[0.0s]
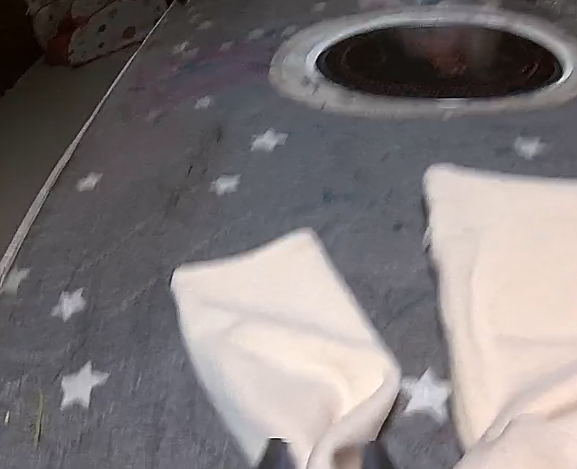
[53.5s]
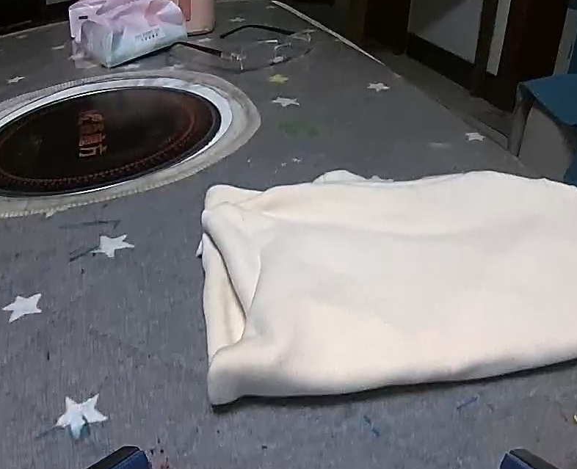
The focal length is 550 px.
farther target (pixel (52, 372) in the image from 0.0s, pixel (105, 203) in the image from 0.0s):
Pixel (105, 203) in the image from 0.0s.
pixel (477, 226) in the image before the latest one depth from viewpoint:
10.4 in.
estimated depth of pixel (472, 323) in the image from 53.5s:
9.3 in.
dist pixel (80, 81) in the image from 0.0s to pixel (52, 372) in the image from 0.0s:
119.8 in.
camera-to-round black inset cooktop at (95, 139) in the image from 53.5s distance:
18.3 in.
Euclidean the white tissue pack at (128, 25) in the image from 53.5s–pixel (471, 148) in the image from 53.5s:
17.2 in.
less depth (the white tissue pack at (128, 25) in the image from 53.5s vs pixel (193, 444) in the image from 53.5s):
Pixel (193, 444) in the image from 53.5s.
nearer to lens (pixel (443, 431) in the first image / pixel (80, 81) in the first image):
Pixel (443, 431) in the first image.
